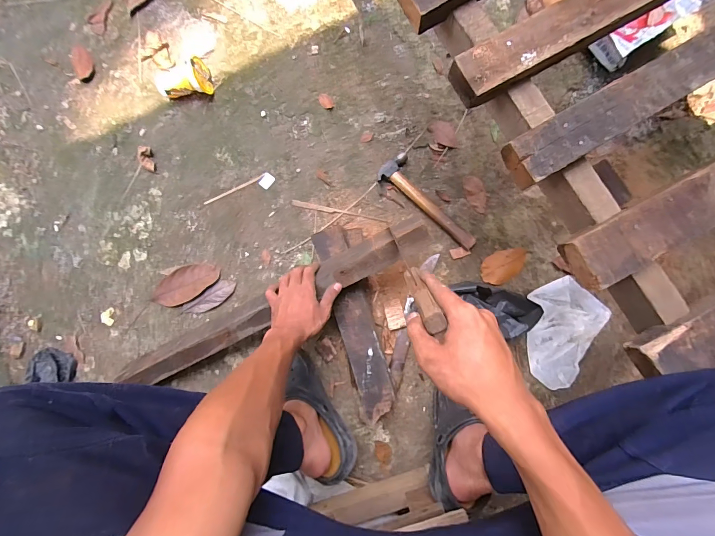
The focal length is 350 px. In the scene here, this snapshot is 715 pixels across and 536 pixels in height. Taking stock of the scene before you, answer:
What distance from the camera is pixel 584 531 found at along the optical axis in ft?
0.811

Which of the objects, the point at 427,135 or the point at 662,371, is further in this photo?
the point at 427,135

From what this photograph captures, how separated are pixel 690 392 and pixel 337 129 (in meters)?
0.698

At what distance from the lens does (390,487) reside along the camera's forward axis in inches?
26.53

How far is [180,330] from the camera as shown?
28.46 inches

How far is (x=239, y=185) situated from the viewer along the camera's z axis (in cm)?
76.9

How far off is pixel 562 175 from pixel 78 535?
0.572 m

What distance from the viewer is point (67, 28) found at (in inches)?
30.29

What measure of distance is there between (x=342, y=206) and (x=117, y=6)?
25.99 inches

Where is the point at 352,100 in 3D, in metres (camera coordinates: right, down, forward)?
(-0.011, -0.361, 0.763)

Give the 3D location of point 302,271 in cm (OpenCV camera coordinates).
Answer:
(-9.2, 0.6, 59.5)

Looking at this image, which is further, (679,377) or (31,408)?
(679,377)

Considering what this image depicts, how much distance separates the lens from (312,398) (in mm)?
609

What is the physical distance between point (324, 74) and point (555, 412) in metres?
0.756

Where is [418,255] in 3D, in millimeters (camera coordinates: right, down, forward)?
(128, -26, 744)

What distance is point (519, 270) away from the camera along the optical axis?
2.436 feet

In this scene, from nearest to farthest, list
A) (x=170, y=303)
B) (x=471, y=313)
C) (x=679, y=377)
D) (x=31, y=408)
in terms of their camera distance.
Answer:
1. (x=31, y=408)
2. (x=471, y=313)
3. (x=679, y=377)
4. (x=170, y=303)

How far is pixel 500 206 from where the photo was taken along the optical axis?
749 millimetres

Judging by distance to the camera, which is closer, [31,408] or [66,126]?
[31,408]

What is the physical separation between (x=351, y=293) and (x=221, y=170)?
396mm

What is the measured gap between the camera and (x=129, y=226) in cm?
75.0

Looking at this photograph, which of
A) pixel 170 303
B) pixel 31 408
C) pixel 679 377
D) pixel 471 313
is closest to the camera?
pixel 31 408

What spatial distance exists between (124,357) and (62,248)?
273 millimetres
